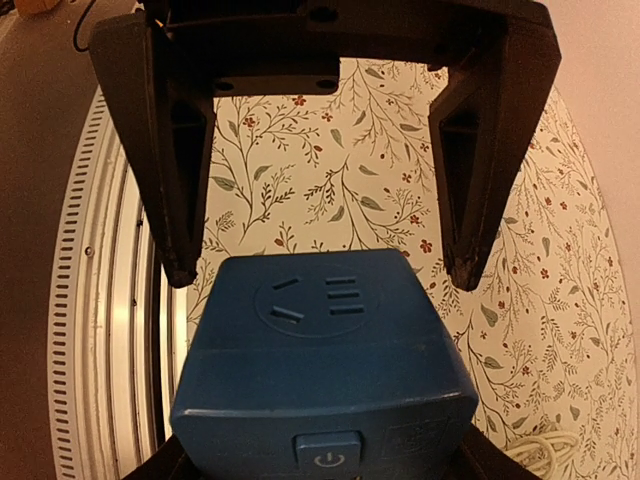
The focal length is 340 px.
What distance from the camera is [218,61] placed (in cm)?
10.4

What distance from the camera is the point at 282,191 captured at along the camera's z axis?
393 millimetres

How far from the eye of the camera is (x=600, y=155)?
49.6 cm

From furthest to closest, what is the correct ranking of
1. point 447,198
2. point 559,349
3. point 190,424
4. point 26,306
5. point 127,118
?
1. point 559,349
2. point 26,306
3. point 447,198
4. point 127,118
5. point 190,424

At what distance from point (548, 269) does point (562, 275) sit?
0.106 ft

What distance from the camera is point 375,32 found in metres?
0.083

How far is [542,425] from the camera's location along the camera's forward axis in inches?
13.63

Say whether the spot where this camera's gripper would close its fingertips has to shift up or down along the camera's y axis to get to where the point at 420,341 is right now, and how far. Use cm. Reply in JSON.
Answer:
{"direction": "up", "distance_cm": 3.1}

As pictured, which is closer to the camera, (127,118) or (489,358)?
(127,118)

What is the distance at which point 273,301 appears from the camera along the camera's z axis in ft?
0.267

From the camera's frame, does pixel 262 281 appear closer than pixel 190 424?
No

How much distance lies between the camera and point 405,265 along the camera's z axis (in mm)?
96

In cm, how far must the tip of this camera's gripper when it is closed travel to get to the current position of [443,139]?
10.2

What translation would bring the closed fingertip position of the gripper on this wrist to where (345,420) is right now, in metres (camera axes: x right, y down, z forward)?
(0.003, -0.021, -0.039)

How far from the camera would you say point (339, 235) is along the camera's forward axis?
38.7cm

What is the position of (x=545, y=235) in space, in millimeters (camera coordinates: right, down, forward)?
(339, -4, 442)

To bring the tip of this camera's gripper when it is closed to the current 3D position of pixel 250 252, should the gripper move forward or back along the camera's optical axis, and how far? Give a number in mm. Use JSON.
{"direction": "forward", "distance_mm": 270}

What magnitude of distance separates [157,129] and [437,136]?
97 millimetres

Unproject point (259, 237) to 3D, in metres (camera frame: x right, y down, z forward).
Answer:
(-0.068, -0.001, 0.371)

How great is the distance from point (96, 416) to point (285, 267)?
1.120 feet

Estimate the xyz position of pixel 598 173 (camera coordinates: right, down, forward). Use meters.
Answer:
(0.540, -0.126, 0.506)

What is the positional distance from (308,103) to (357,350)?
43.0cm

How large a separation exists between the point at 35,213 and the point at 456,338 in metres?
0.544

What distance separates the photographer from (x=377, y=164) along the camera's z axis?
427 millimetres

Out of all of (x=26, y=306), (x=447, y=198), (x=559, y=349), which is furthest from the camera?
(x=559, y=349)

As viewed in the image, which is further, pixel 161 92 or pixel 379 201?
pixel 379 201

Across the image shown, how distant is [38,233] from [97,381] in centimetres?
19.7
